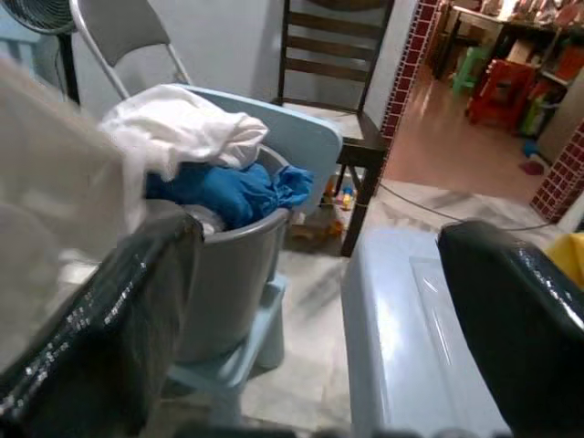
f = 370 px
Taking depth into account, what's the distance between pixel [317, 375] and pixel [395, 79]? That's roughly 108.0 centimeters.
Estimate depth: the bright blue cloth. The bright blue cloth sits about 44.8 centimeters away.
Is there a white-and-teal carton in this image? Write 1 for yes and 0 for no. 0
